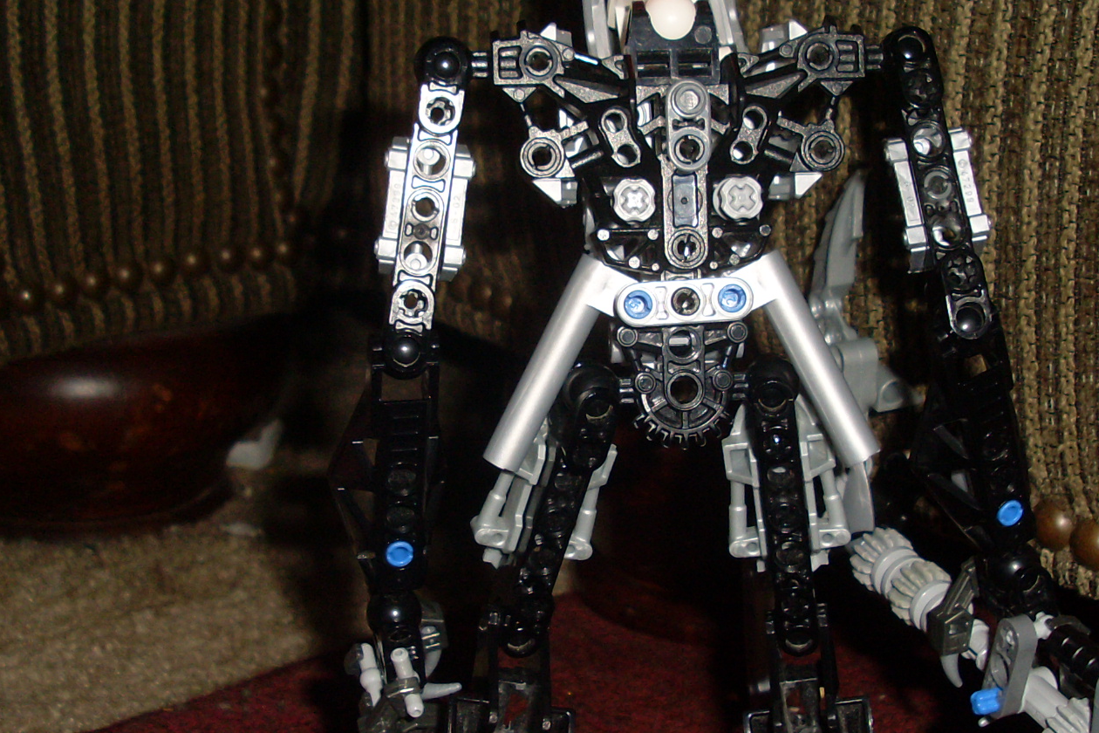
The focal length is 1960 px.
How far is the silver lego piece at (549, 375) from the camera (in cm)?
33.4
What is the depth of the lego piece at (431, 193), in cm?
33.8
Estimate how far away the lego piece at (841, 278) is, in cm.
44.0
